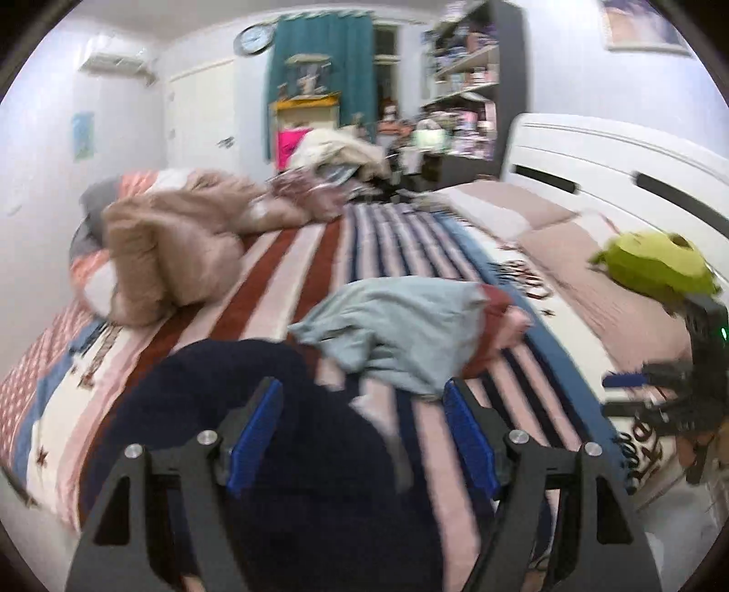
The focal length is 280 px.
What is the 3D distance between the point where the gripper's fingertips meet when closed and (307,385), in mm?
125

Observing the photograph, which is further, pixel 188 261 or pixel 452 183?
pixel 452 183

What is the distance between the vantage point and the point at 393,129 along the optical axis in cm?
252.3

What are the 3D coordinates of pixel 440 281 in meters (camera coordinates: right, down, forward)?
(0.119, -0.041, 0.417)

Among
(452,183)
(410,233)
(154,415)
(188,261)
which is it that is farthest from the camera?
(452,183)

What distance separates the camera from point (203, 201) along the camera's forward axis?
57.6 cm

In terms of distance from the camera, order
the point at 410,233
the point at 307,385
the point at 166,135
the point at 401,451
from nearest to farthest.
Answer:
the point at 307,385, the point at 401,451, the point at 410,233, the point at 166,135

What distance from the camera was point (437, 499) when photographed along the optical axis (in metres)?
0.248

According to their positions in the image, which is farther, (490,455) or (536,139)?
(536,139)

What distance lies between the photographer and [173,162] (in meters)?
2.360

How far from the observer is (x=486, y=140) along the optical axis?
56.22 inches

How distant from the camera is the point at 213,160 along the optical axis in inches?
96.77

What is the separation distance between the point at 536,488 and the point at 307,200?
104.3 cm

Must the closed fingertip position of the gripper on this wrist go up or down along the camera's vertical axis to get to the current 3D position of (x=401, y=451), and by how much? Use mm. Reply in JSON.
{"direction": "down", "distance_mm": 139}

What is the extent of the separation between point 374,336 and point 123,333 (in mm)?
545

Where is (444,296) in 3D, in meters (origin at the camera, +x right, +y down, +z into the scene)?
(0.117, -0.017, 0.392)

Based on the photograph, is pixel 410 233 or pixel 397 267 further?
pixel 410 233

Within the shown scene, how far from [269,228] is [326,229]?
208mm

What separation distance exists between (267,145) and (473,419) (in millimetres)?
3103

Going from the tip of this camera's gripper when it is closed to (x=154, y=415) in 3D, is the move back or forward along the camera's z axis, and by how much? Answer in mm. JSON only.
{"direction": "forward", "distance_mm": 26}

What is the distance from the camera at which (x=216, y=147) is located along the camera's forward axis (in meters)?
2.385

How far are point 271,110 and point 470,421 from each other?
9.947ft

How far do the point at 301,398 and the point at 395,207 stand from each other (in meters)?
1.225

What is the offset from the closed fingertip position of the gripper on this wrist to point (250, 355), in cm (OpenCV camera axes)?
(-10.6, 1.0, 11.7)

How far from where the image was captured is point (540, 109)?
3.511 ft

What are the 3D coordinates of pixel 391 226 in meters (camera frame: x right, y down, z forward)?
(0.109, -0.318, 1.051)

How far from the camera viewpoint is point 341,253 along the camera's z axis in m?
0.812
